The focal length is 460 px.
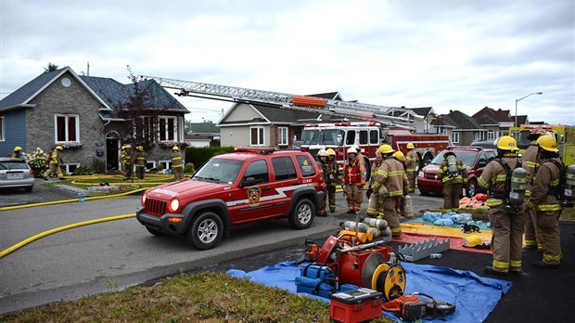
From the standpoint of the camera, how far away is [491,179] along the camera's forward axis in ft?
23.1

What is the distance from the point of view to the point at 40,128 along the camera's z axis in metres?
23.6

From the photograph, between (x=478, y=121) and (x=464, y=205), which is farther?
(x=478, y=121)

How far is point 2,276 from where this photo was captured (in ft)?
23.2

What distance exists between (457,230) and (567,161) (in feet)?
21.8

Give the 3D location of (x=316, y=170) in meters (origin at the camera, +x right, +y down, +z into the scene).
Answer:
(0.69, 0.21, 10.91)

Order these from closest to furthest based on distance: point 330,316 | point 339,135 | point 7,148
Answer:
point 330,316 → point 339,135 → point 7,148

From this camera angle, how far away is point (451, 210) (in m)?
12.5

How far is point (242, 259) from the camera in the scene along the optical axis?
802 cm

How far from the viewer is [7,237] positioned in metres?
9.62

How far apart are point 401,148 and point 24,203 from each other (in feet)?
52.3

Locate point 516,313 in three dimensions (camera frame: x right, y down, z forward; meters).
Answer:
(2.66, 1.76, 5.34)

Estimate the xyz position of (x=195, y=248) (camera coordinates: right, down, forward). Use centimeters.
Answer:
(-173, 163, 862)

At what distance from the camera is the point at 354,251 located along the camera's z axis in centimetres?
574

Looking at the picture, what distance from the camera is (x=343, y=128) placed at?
20000mm

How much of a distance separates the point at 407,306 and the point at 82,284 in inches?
182

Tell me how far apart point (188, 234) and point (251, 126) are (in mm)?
30956

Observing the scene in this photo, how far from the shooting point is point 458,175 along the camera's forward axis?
1272cm

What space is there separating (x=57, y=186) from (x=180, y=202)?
11.3 meters

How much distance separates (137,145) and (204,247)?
46.1 feet

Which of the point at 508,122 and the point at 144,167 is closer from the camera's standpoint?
the point at 144,167

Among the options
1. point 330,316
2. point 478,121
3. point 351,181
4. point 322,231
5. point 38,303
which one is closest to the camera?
point 330,316

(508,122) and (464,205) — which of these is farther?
(508,122)
